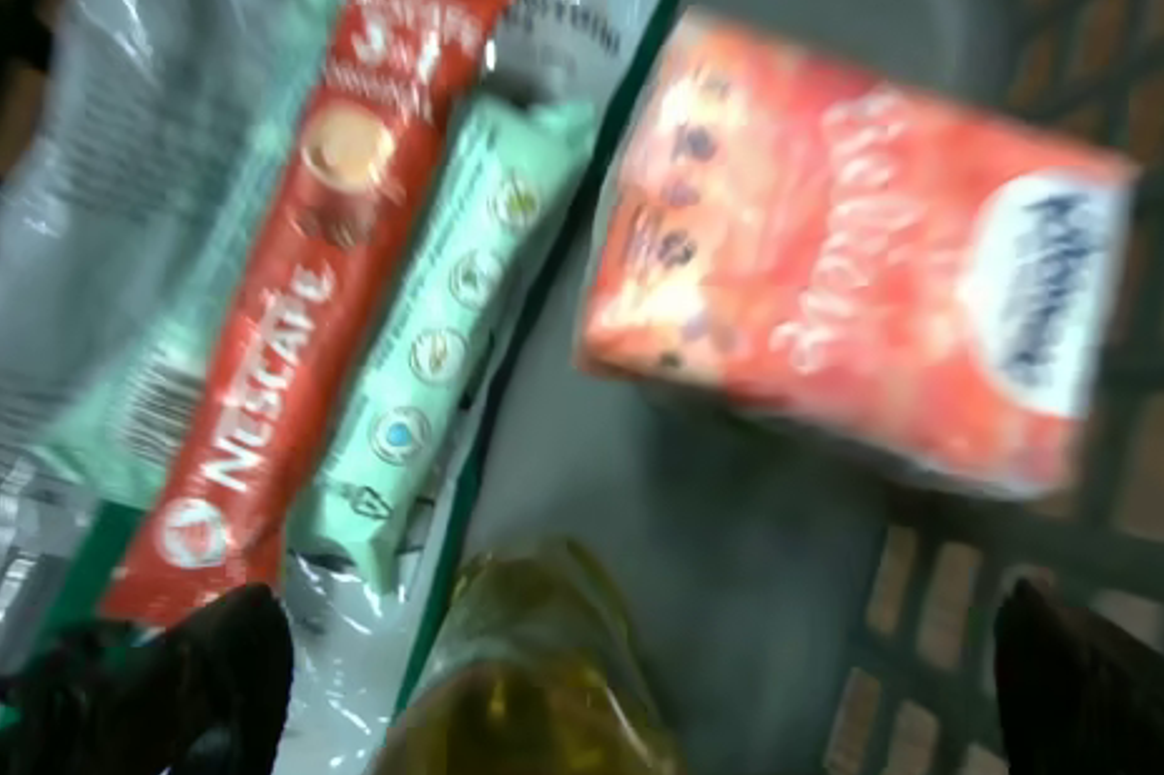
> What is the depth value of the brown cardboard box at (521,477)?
I can't find the brown cardboard box in this picture.
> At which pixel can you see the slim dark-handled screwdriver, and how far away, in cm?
I can't see the slim dark-handled screwdriver here.
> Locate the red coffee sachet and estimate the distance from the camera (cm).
(299,314), 16.3 centimeters
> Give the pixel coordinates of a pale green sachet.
(437,337)
